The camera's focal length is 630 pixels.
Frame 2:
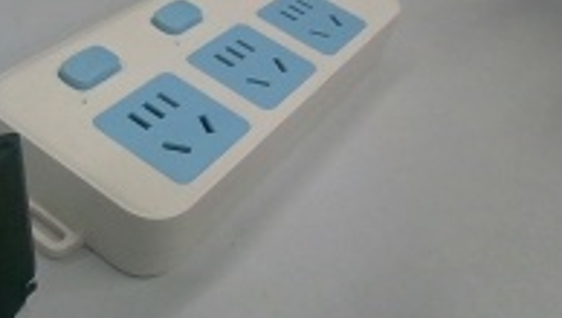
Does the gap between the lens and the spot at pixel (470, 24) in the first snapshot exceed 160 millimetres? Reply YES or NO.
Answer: YES
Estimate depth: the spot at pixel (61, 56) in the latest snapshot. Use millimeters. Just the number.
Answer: 192
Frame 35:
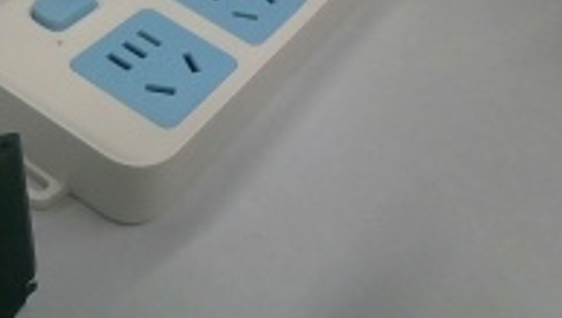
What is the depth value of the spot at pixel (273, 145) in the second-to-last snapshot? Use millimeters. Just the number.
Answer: 202
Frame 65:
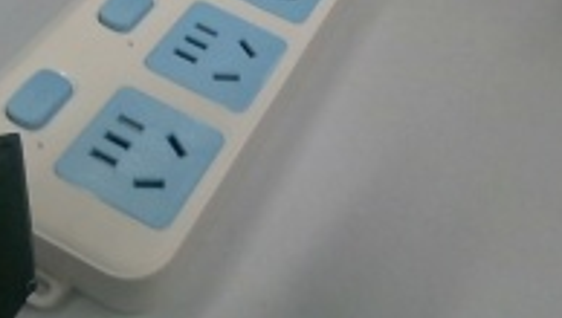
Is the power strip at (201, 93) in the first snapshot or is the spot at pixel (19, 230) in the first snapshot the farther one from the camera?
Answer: power strip at (201, 93) in the first snapshot
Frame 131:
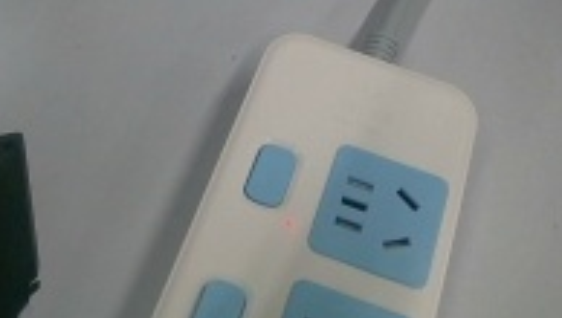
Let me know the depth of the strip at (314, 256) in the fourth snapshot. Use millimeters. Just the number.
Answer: 175
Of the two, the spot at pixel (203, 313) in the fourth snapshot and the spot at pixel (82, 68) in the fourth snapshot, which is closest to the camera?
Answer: spot at pixel (203, 313) in the fourth snapshot
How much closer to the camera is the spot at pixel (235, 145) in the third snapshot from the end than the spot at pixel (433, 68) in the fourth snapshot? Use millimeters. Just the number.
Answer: 37
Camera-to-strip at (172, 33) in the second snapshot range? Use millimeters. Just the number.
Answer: 181
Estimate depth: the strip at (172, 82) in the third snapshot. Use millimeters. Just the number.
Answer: 184
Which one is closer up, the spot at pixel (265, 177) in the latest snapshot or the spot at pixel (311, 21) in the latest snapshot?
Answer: spot at pixel (265, 177) in the latest snapshot
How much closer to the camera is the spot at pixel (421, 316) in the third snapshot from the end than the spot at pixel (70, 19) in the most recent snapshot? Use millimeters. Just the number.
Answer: 52
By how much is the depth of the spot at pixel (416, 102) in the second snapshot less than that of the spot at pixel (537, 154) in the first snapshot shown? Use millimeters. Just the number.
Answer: 35
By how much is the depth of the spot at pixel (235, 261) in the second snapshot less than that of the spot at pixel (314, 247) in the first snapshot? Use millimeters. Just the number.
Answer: 29
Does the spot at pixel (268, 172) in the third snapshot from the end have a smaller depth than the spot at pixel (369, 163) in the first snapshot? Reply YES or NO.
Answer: YES
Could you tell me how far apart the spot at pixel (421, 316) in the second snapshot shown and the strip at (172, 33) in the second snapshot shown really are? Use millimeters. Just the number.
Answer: 106
